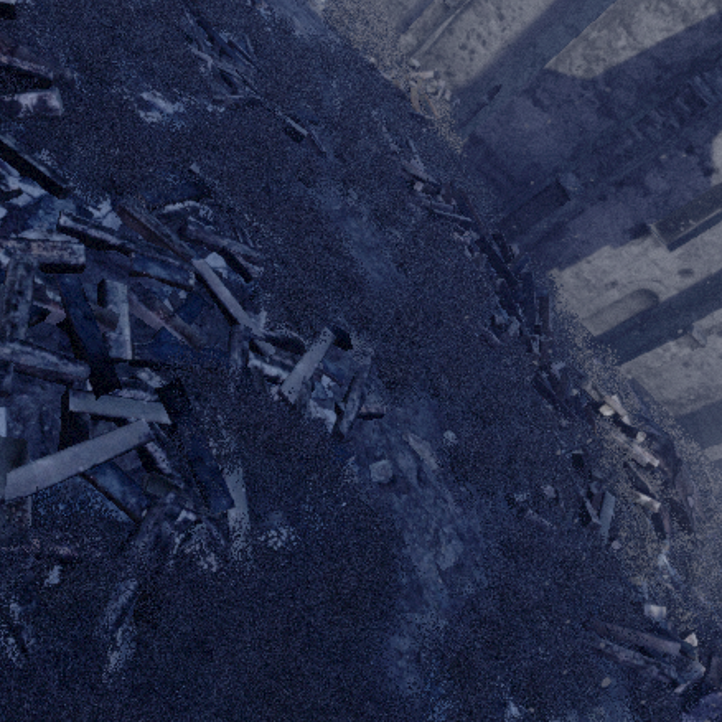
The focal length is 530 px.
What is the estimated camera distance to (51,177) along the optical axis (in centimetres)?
462

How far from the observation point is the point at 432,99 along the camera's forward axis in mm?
15982

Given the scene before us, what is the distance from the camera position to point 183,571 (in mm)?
3891

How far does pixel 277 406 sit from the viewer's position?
5.10 metres

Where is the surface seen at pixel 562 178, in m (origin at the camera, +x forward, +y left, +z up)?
(12.82, -4.57, 4.24)

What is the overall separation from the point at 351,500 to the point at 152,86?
5.92 metres

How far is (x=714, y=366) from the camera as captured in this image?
16.9 meters

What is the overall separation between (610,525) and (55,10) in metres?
11.3

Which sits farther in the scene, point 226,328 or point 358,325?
point 358,325

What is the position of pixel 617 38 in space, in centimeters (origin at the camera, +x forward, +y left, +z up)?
(1377, -622, 799)

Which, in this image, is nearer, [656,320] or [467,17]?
[656,320]

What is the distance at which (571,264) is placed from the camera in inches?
600

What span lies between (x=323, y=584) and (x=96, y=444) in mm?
2179

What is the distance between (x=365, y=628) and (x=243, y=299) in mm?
3631

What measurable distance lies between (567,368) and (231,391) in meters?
9.42

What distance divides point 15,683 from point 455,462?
5667mm

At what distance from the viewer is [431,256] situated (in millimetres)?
10023

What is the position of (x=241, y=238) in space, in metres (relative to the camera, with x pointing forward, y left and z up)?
(6.37, 1.51, 1.53)

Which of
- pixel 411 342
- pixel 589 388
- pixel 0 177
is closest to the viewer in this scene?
pixel 0 177

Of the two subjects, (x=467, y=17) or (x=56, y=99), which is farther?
(x=467, y=17)

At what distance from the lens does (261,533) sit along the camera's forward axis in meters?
4.44

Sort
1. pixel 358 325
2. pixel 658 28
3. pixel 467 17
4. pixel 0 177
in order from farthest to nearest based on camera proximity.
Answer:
pixel 467 17
pixel 658 28
pixel 358 325
pixel 0 177

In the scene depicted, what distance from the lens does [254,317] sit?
585 cm
